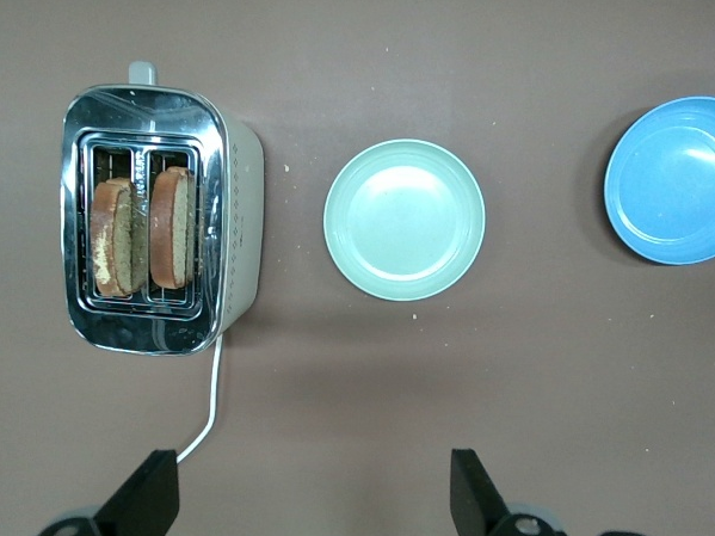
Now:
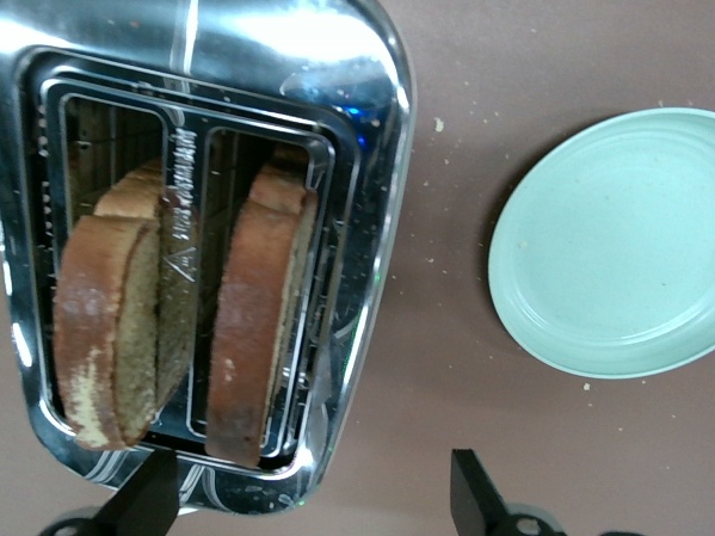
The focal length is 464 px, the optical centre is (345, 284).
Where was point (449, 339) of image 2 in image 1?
[321, 297]
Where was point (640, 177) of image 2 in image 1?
[399, 179]
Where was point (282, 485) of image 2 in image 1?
[196, 325]
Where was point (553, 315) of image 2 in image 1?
[377, 269]
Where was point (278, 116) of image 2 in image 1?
[174, 143]
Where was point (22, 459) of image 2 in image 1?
[37, 449]
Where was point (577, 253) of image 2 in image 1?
[379, 228]
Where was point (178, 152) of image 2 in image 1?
[137, 163]
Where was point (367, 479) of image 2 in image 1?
[289, 417]
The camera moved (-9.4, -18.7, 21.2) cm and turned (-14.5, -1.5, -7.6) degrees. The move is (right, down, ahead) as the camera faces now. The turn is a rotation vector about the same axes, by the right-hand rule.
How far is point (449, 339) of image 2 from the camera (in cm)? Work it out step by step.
In image 1: (321, 297)
Lens distortion: small
With the camera's turn undone = (321, 297) rotated by (14.5, 1.5, 7.6) degrees = (339, 176)
Parallax in y = 176 - 339 = -163 px
Pixels from centre = 176 - 284 = -108 px
Depth = (focal length · move down - pixels from centre · move ahead) / parallax = (464 · (-18.7) - (-108) · 21.2) / (-163) = (-8676.8 - (-2289.6)) / (-163) = -6387.2 / (-163) = 39.2 cm
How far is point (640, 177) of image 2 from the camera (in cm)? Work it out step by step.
In image 1: (399, 179)
Lens distortion: small
With the camera's turn undone = (399, 179) rotated by (14.5, 1.5, 7.6) degrees = (440, 55)
Parallax in x = 440 - 640 = -200 px
Pixels from centre = 440 - 345 = 95 px
Depth = (focal length · move right - pixels from centre · move ahead) / parallax = (464 · (-9.4) - 95 · 21.2) / (-200) = (-4361.6 - 2014) / (-200) = -6375.6 / (-200) = 31.9 cm
